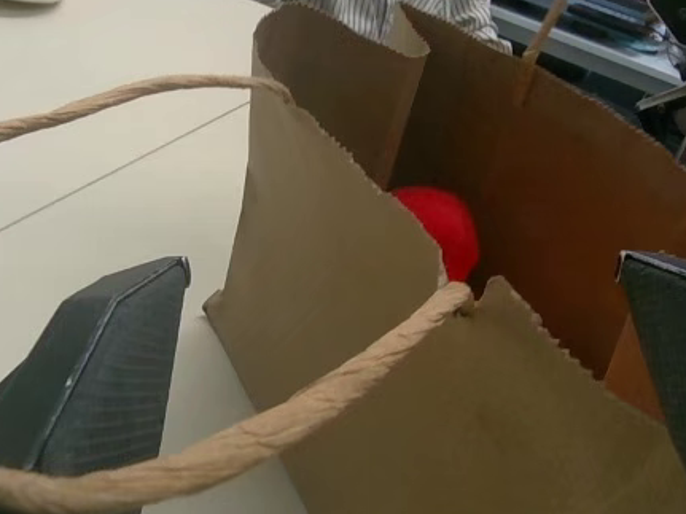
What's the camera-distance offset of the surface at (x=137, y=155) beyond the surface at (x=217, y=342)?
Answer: 0.120 m.
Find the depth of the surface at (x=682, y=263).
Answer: 0.092 m.
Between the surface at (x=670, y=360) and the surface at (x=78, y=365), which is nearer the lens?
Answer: The surface at (x=78, y=365).
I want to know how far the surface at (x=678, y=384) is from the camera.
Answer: 0.086 m.
